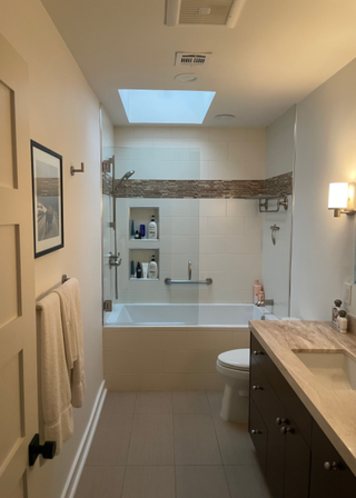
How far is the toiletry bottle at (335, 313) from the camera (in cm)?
236.5
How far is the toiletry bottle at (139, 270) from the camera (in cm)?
360.7
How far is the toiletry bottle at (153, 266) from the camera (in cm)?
361.1
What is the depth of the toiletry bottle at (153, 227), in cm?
360.2
